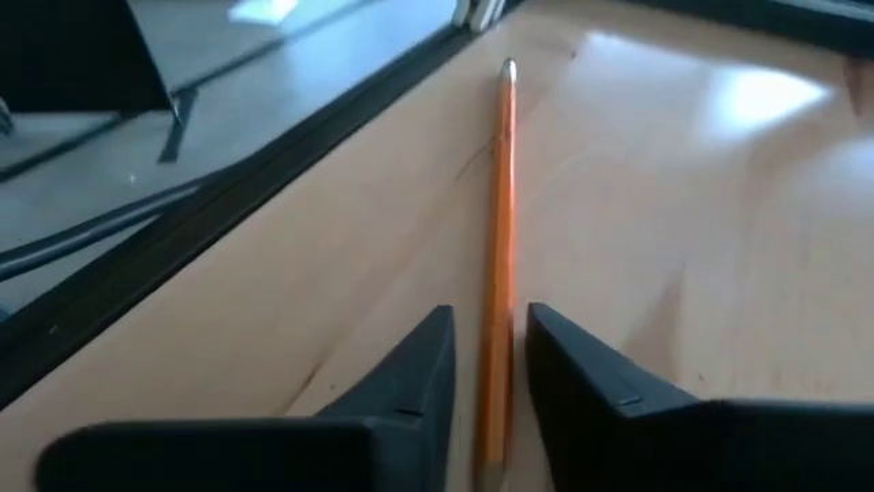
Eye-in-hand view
Is the black frame rail @ (246, 193) to your left, gripper-wise? (yes/no)

yes

Can you tell how far the black frame rail @ (246, 193) is from the camera?

10.6 cm

For alignment with the pencil @ (497, 233), how much vertical motion in the tool frame does the gripper need?

up 2.3 cm

